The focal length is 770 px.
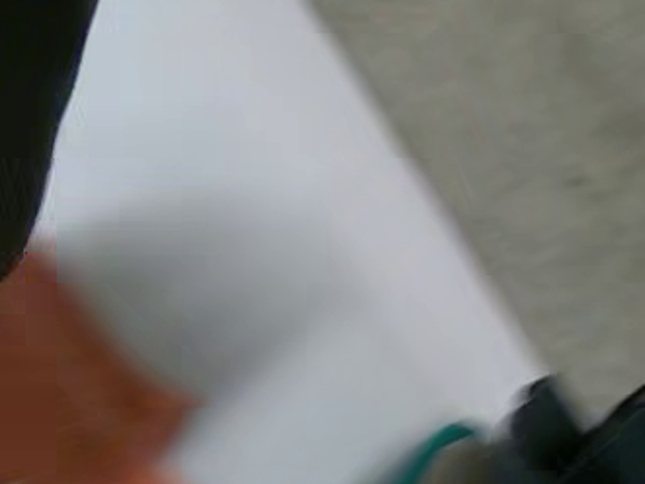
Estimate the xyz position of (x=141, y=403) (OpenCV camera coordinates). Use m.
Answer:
(-0.064, 0.058, 0.288)

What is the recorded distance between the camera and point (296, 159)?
0.469 m

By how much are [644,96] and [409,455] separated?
1.028 ft

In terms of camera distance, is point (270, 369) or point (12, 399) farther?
point (270, 369)

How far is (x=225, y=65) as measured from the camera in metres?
0.460

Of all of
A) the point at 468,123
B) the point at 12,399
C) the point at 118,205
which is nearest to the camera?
the point at 12,399

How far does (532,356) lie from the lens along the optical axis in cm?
62.0

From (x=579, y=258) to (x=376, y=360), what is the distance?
23.8cm

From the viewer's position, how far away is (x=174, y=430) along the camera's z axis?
29.2 cm

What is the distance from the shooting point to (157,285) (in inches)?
12.76

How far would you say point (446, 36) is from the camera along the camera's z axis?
0.580m

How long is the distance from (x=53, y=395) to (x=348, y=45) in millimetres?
422

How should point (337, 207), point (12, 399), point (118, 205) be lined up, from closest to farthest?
point (12, 399)
point (118, 205)
point (337, 207)

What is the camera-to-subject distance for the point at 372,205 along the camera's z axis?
0.520 metres

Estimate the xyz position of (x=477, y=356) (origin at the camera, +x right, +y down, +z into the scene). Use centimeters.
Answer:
(11.0, 8.1, 53.5)

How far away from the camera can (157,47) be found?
41.3cm

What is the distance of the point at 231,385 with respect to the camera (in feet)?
1.076

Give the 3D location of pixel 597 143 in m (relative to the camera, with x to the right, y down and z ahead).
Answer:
(0.204, -0.074, 0.554)

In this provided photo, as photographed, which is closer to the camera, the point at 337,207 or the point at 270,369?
the point at 270,369

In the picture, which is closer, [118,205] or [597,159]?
[118,205]

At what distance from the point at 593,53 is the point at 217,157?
0.296 m

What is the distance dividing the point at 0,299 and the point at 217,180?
14.7 cm

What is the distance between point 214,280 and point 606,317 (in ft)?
1.182
